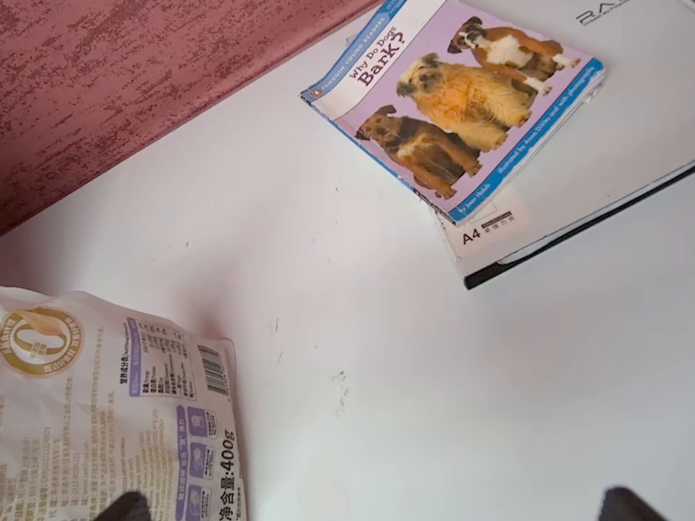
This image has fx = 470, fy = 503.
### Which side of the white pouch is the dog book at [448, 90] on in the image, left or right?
right

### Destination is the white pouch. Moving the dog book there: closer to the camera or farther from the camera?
closer

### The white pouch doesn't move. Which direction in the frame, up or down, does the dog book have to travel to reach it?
down

